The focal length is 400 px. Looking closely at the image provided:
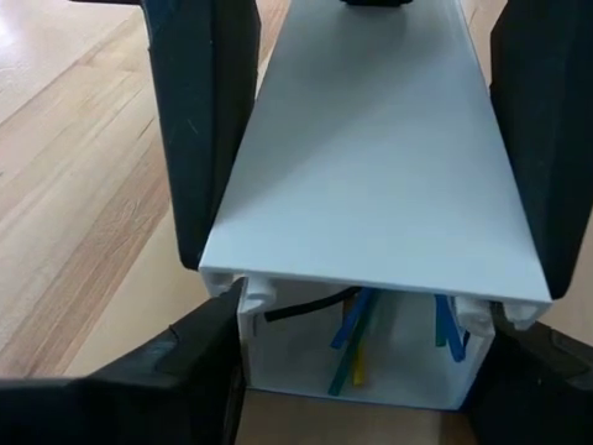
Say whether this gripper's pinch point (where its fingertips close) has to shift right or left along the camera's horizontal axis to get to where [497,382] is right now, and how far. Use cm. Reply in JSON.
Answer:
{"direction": "right", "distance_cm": 2.4}

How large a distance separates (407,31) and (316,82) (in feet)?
0.115

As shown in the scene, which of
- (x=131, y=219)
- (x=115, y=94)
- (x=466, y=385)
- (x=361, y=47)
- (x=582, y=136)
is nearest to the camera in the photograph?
(x=582, y=136)

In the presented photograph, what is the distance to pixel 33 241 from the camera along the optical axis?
0.455 ft

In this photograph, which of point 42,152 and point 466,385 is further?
point 42,152

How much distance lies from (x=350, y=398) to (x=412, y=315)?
0.028 m

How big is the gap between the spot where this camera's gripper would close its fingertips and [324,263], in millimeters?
44

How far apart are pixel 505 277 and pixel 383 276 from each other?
20 mm

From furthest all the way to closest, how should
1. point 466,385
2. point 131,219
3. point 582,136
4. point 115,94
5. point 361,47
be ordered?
point 115,94 > point 131,219 > point 361,47 > point 466,385 > point 582,136

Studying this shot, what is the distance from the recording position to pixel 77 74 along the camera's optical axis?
0.197m

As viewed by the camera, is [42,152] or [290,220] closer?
[290,220]

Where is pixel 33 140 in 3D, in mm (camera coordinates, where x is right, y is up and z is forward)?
(-109, 34, 170)

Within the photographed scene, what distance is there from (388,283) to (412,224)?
0.043 feet

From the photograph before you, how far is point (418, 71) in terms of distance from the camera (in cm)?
10.0

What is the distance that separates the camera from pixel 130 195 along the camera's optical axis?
149 millimetres

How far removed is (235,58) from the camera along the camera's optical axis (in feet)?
0.249

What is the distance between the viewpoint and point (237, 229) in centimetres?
7.3

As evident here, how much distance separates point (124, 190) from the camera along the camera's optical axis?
0.493ft

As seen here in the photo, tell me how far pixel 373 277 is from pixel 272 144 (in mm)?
37

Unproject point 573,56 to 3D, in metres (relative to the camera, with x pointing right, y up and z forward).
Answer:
(0.043, 0.026, 0.061)

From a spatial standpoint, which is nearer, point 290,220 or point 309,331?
point 290,220

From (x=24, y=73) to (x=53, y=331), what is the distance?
146 millimetres

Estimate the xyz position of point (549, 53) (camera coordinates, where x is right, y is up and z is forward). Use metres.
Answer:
(0.044, 0.029, 0.067)

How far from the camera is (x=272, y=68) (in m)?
0.101

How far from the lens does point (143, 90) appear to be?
186mm

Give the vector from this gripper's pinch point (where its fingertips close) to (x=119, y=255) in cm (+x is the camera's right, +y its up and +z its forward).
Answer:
(-7.3, 0.9, 2.5)

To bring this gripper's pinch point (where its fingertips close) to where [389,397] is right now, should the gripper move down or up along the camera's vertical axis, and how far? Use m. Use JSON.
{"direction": "down", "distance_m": 0.024}
